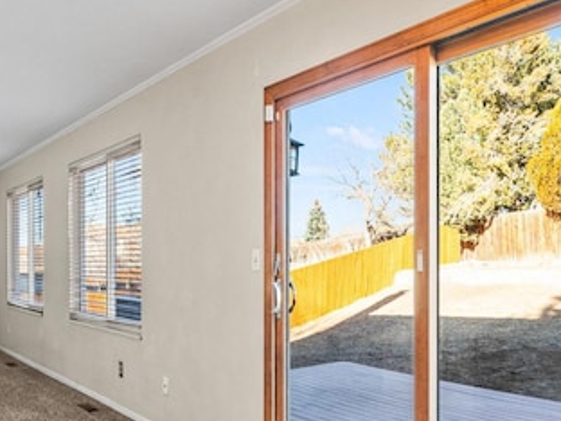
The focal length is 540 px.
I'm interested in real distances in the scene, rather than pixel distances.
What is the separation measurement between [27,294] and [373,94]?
502 cm

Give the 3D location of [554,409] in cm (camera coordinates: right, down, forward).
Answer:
(99, 74, 207)

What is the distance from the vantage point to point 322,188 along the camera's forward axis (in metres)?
2.77

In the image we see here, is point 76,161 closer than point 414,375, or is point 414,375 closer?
point 414,375

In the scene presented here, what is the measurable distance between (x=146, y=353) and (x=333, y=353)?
1.63 meters

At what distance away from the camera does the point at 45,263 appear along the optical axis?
5.30 meters

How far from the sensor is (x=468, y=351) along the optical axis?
7.15 feet

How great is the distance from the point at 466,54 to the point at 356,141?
1.93 ft

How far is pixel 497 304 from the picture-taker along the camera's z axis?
2.14 m

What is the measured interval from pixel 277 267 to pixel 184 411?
4.20 ft

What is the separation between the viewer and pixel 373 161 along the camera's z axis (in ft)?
8.43

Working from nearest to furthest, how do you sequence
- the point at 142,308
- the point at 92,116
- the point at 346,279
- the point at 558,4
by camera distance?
the point at 558,4 → the point at 346,279 → the point at 142,308 → the point at 92,116

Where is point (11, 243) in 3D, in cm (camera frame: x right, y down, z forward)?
(-339, 41, 643)

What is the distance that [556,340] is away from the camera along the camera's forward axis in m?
2.01

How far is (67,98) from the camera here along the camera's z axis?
13.6 feet

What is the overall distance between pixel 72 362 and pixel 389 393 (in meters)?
3.39

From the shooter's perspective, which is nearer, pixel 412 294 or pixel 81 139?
pixel 412 294

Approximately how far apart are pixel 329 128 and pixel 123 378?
2.55m

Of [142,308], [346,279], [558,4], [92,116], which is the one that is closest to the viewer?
[558,4]

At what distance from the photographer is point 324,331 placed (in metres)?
2.74

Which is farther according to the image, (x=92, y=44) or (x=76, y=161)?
(x=76, y=161)

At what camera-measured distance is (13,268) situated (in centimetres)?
639

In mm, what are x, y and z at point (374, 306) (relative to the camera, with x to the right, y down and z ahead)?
(416, 446, 2501)
